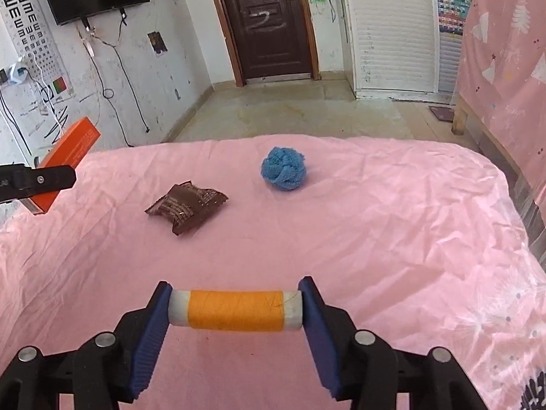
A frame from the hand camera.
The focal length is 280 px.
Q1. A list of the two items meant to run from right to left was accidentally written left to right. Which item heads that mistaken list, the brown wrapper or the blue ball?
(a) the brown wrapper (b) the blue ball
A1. a

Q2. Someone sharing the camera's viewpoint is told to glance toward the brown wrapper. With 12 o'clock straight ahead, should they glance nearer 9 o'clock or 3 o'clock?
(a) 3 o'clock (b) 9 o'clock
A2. b

